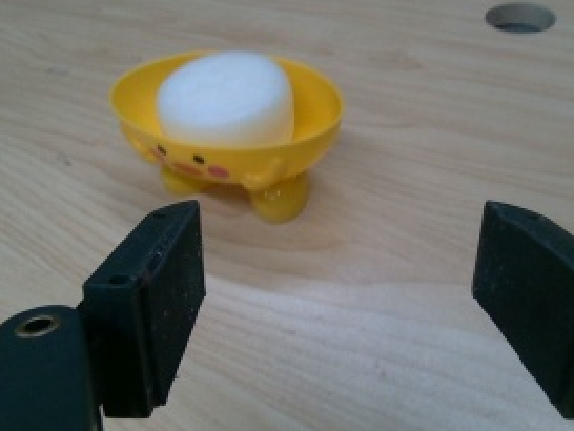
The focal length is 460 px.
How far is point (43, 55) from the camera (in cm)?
40.2
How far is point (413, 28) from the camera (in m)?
0.353
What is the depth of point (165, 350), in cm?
7.8
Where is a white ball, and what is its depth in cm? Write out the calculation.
Location: (223, 95)
Opposite edges: (156, 98), (291, 98)
Apparent size = 291 - 156 = 135 px
Real size ≈ 6.3 cm
Depth = focal length * real size / apparent size = 460 * 6.3 / 135 = 21.5 cm
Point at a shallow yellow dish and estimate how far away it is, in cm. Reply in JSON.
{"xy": [261, 169], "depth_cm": 20.2}
